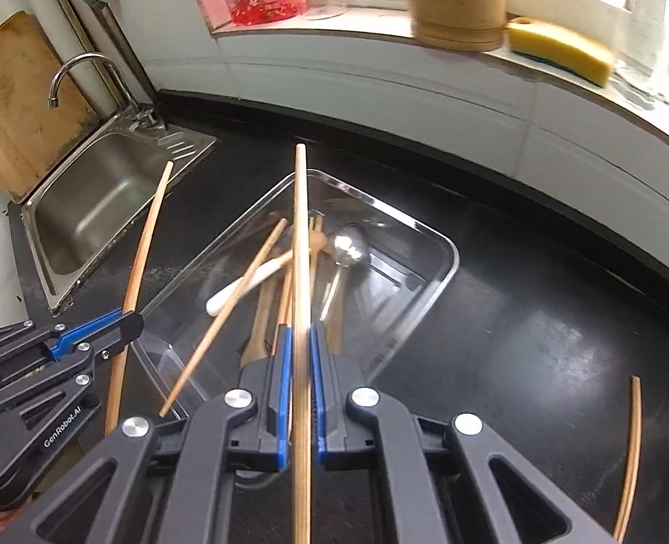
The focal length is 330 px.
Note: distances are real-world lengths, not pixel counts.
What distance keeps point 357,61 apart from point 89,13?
718mm

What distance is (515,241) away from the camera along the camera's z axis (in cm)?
32.1

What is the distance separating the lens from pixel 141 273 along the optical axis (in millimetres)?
182

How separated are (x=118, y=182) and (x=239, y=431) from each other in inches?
34.95

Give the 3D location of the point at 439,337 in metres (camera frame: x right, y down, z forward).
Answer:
(0.096, 0.060, 0.285)

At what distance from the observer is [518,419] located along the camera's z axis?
23.3 centimetres

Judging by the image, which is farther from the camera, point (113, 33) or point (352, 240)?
point (113, 33)

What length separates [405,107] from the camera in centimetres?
32.9

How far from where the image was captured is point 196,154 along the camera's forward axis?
1.566 ft

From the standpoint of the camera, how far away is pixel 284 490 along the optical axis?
0.764 feet

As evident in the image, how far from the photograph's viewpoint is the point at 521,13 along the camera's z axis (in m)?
0.204

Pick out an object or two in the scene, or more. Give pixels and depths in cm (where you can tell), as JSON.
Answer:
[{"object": "loose chopstick", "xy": [633, 439]}, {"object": "yellow sponge", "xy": [563, 46]}, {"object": "tray", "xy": [450, 256], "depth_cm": 27.4}]

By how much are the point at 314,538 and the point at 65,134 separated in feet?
3.323

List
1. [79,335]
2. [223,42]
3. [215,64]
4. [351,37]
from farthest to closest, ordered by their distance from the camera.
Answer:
1. [215,64]
2. [223,42]
3. [351,37]
4. [79,335]

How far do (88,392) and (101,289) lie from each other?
342 mm

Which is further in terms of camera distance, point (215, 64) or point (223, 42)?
point (215, 64)

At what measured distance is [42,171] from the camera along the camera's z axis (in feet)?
1.979

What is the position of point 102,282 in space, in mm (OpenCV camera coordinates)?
(-322, 19, 381)
